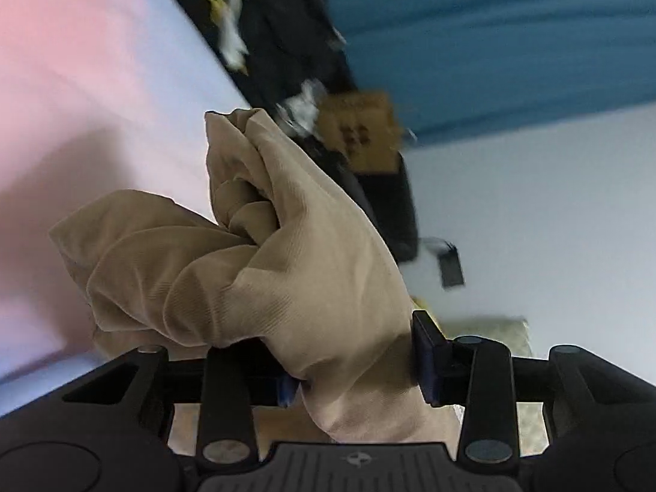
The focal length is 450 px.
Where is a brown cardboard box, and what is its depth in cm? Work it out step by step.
Position in the image: (356, 125)
Endpoints: (358, 91), (359, 172)
Apparent size = sqrt((359 - 358)^2 + (172 - 91)^2) = 81 px
Actual size ≈ 31.4 cm
Depth = focal length * actual size / apparent size = 450 * 31.4 / 81 = 174.4 cm
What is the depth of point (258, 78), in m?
1.025
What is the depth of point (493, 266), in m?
1.688
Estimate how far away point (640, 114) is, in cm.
186.1
